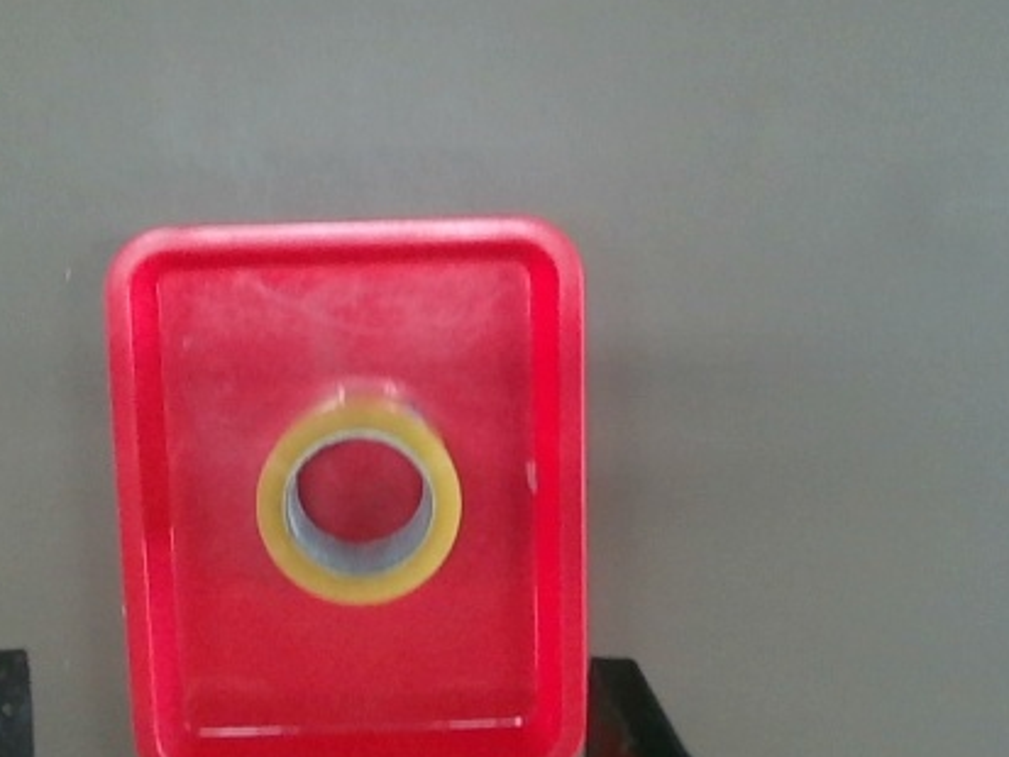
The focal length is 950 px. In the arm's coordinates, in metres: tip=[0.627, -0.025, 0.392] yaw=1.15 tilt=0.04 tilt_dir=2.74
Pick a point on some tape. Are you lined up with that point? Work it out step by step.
Tape: pixel (338, 570)
Where the gripper would land: (356, 388)
Gap right in the image ≈ -0.011 m
Gap up in the image ≈ -0.096 m
Image right, in the arm's axes = (cos(yaw), sin(yaw)) = (cos(1.15), sin(1.15)) = (0.408, 0.913)
Image up, in the arm's axes = (-sin(yaw), cos(yaw)) = (-0.913, 0.408)
Move = gap right · image right + gap up · image up = -0.011 · (0.408, 0.913) + (-0.096) · (-0.913, 0.408) = (0.083, -0.049) m
Target = tip + move = (0.627, -0.025) + (0.083, -0.049) = (0.710, -0.074) m
Distance to move = √(0.083² + (-0.049)²) = 0.096 m
Lined up (within 0.02 m)? 0.096 ≥ 0.02, so no
